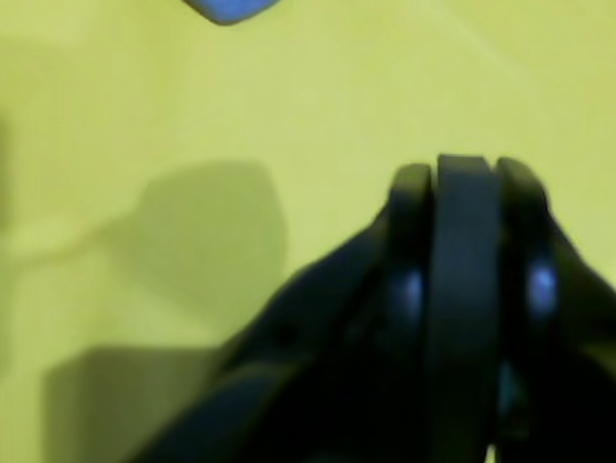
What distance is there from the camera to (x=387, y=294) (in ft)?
0.307

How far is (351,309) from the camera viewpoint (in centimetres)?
9.5

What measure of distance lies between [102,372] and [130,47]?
0.077m

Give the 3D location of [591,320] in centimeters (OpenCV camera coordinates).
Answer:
(3.2, 1.0, 8.8)

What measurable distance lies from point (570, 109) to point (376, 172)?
0.200ft

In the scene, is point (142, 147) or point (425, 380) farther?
point (142, 147)

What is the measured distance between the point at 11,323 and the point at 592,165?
6.17 inches

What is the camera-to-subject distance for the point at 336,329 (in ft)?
0.302

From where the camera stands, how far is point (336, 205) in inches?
8.32

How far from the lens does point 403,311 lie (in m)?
0.093

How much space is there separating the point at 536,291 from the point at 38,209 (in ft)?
0.456

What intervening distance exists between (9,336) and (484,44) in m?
0.140

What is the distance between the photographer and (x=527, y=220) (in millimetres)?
97

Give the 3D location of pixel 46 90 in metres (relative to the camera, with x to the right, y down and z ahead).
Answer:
(-0.058, -0.032, 0.199)

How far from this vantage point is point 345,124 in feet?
0.698

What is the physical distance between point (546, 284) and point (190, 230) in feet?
0.414

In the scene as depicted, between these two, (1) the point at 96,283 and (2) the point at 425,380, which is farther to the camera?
(1) the point at 96,283

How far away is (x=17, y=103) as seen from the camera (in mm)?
198

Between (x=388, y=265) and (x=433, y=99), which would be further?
(x=433, y=99)

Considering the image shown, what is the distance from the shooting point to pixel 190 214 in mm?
205

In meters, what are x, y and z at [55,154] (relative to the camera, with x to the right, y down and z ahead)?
(-0.056, -0.017, 0.199)
